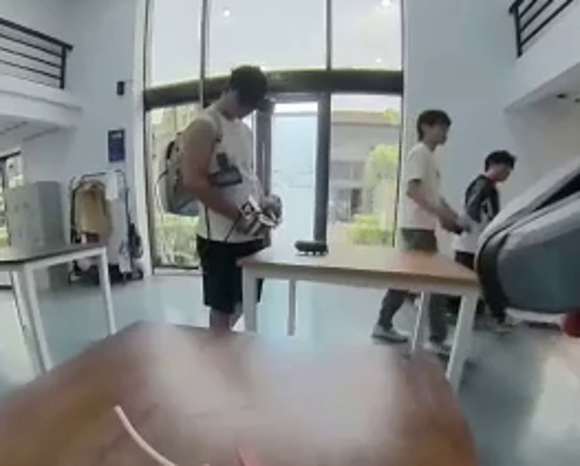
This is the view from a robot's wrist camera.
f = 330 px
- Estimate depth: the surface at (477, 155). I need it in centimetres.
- ~361.1 cm
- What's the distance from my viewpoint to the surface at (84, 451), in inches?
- ~9.9 in
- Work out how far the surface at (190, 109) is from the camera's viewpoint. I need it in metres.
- ~4.478 m
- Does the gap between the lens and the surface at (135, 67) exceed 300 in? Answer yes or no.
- No
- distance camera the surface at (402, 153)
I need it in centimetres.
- ~389.2 cm
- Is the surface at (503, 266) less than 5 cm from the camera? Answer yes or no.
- No
